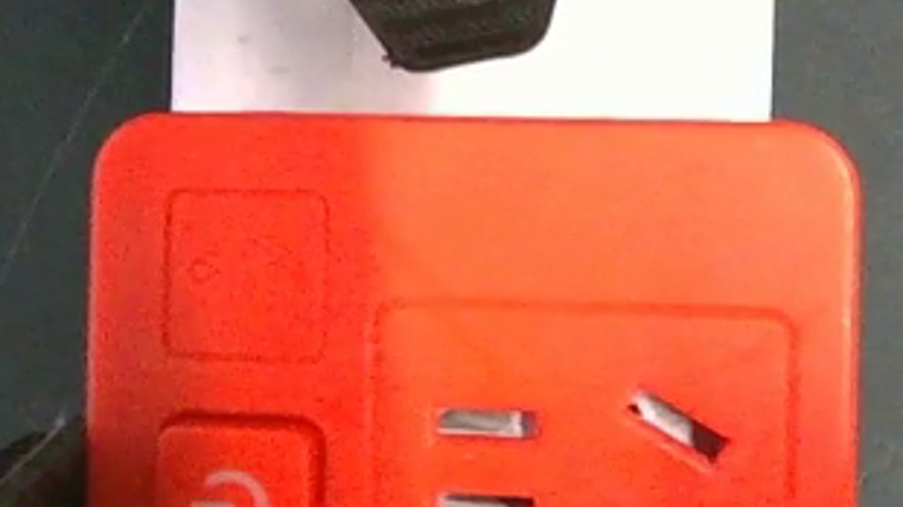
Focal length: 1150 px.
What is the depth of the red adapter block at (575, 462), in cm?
8.7
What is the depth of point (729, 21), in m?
0.141
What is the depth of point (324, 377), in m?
0.087
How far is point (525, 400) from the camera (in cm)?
8.5
